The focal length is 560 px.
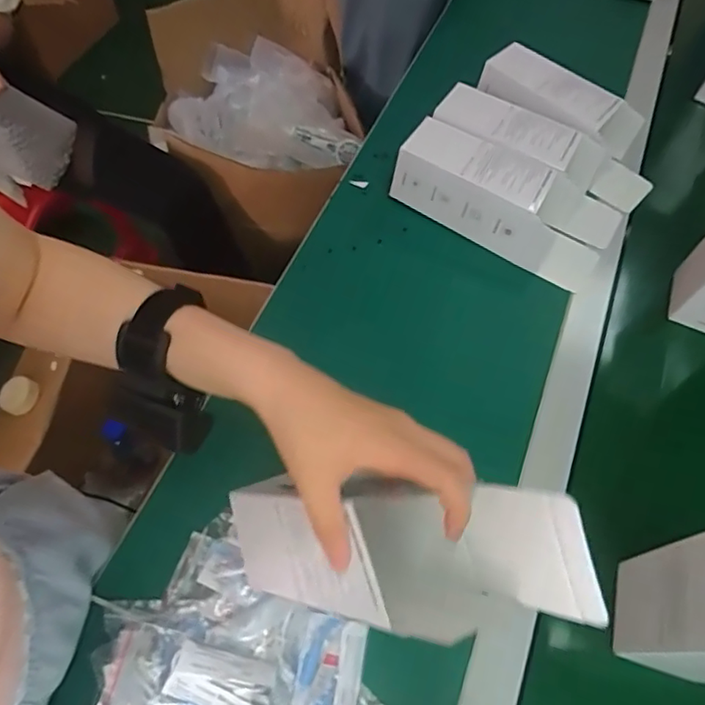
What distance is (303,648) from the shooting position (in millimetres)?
430

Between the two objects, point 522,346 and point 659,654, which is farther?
point 522,346

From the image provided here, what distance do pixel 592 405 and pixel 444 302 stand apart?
0.42 meters

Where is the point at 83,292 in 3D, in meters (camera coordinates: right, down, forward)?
(-0.169, -0.039, 0.361)

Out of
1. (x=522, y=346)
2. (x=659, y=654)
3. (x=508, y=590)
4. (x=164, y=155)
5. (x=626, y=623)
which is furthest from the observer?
(x=164, y=155)

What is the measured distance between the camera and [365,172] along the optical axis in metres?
0.68

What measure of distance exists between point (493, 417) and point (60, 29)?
5.936ft

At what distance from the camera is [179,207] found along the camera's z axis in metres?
1.05

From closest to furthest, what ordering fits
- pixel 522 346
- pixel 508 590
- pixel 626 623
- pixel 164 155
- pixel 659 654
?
pixel 508 590
pixel 659 654
pixel 626 623
pixel 522 346
pixel 164 155

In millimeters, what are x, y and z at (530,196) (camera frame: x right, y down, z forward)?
(191, -167, 588)

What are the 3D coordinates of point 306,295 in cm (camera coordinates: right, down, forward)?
(-5.1, -6.6, 63.6)

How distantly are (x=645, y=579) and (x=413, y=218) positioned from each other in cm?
42.9

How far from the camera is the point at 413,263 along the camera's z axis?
616 mm

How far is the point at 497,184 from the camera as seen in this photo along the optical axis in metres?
0.59

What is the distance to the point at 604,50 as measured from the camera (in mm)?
953

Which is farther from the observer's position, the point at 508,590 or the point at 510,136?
the point at 510,136

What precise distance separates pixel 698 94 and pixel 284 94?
0.80 metres

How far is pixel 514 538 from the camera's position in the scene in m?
0.31

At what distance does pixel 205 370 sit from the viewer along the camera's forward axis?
33.7 cm

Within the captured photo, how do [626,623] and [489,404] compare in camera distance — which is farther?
[489,404]

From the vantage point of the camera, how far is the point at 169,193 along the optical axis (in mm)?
1046

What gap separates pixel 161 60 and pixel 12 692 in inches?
51.55

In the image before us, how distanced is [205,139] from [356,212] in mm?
671
